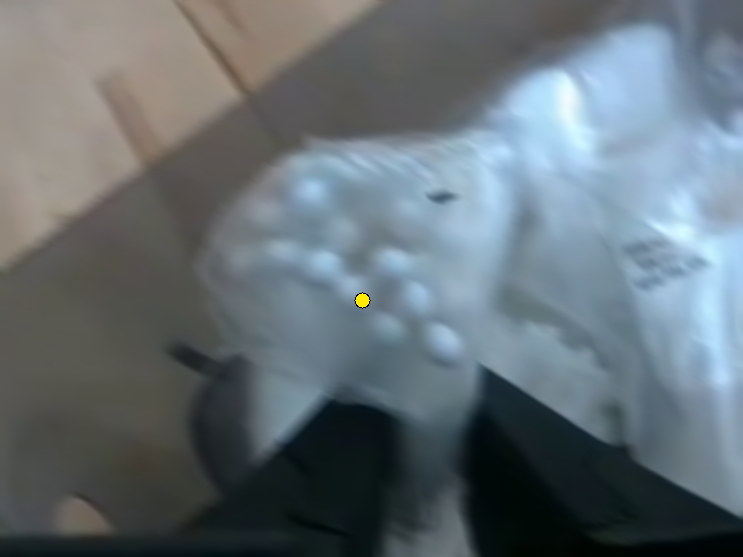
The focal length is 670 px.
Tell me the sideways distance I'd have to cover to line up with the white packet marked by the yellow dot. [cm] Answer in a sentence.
The side-to-side move that centers the gripper on the white packet marked by the yellow dot is 1.1 cm to the left.
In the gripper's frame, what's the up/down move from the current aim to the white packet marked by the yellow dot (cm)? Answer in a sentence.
The up/down move of the end effector in its own frame that lines it up with the white packet marked by the yellow dot is 2.1 cm up.
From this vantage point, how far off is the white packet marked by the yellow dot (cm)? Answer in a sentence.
The white packet marked by the yellow dot has a depth from the camera of 9.3 cm.
